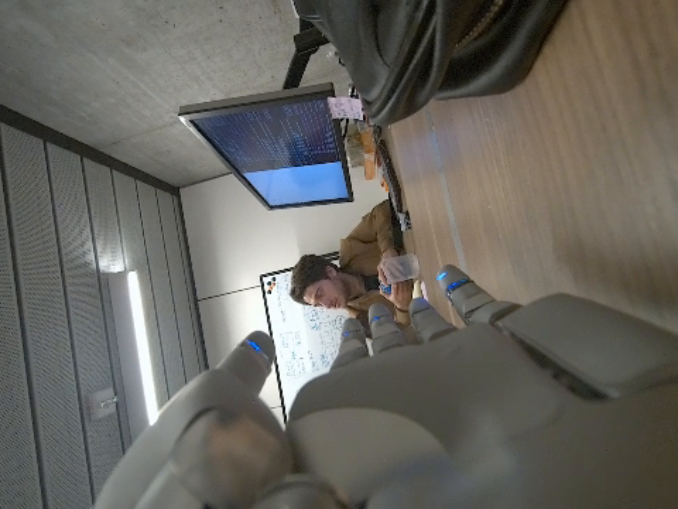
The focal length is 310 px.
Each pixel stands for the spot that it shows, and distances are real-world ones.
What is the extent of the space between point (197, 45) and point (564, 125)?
157.4 cm

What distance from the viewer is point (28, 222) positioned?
141.5 cm

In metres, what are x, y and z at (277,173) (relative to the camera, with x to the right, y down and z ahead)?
(-0.210, -0.251, 1.064)

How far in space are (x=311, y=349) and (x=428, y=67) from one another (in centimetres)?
209.2

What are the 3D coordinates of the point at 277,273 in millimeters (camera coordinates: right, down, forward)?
(-440, 128, 2199)

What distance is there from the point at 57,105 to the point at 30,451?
143.5 centimetres

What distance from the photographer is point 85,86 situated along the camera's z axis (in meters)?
1.406

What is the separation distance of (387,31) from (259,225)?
96.07 inches

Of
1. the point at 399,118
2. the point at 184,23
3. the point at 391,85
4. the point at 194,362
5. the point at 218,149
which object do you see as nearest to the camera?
the point at 391,85

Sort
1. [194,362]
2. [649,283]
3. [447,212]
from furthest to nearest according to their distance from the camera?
[194,362]
[447,212]
[649,283]

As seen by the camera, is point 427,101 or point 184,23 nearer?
point 427,101

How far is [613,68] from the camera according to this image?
0.105 m

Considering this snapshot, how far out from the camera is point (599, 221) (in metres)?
0.123

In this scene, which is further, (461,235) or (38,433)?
(38,433)

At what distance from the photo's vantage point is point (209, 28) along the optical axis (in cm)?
126.4

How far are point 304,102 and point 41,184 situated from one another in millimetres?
1627

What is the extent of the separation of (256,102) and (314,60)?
1093mm

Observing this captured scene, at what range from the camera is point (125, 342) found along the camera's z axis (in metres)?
1.721

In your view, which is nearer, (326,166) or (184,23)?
(326,166)

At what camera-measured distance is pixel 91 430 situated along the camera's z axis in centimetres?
145.9

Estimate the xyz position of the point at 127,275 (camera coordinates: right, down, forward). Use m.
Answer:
(-1.250, 0.113, 1.790)

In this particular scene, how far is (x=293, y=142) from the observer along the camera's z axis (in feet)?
2.875

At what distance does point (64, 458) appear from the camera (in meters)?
1.317
